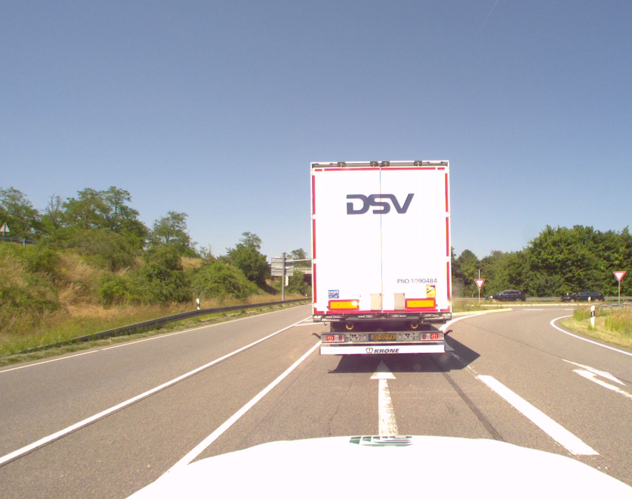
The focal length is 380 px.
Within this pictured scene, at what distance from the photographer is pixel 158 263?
30.4 meters

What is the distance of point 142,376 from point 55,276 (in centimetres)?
1976

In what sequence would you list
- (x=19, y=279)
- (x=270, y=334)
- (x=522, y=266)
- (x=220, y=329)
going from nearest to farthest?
(x=270, y=334)
(x=220, y=329)
(x=19, y=279)
(x=522, y=266)

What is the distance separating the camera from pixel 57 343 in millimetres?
13951

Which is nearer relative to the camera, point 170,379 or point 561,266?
point 170,379

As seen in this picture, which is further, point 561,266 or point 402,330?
point 561,266

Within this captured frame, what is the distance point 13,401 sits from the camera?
20.6 ft

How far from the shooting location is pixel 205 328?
727 inches

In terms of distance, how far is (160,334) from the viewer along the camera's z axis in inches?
622

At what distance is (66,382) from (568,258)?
53.6 m

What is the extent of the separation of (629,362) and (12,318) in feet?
65.3

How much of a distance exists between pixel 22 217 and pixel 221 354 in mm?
49037

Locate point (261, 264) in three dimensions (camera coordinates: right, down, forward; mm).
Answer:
(-9612, 3065, 73999)

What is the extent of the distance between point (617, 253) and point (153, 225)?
79.6m

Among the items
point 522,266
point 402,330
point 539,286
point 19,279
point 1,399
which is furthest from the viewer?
point 522,266

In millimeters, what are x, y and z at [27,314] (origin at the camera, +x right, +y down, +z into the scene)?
(-11172, 2677, 16973)

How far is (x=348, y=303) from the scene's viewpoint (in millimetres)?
6998

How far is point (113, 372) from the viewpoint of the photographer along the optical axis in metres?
8.36

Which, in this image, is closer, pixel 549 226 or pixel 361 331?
pixel 361 331

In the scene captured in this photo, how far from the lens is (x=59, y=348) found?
11620mm

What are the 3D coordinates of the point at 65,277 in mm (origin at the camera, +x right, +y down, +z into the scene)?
(-14410, 1842, 25128)

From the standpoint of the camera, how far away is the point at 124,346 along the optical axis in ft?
41.3

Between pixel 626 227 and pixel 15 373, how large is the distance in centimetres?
6486
